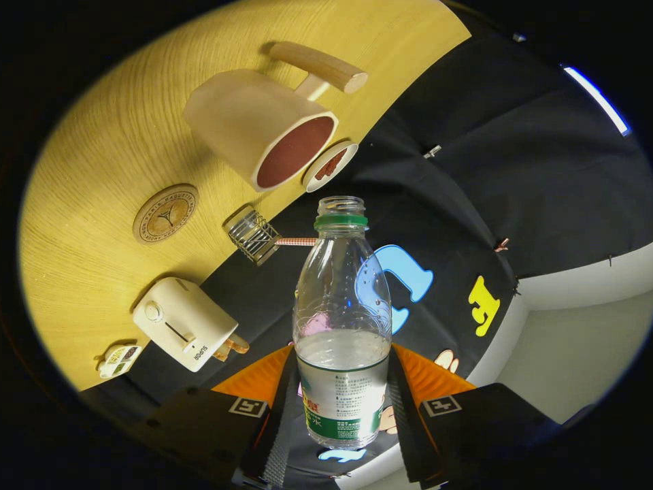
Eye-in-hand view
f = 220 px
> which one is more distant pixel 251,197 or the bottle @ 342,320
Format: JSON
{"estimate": "pixel 251,197"}
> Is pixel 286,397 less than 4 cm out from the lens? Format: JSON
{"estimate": false}
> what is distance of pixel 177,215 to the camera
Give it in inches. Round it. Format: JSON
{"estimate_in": 10}
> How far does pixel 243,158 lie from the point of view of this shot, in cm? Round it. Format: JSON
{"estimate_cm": 11}
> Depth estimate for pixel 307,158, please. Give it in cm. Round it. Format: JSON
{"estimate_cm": 17}
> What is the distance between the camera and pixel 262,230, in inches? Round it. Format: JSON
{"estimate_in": 17}
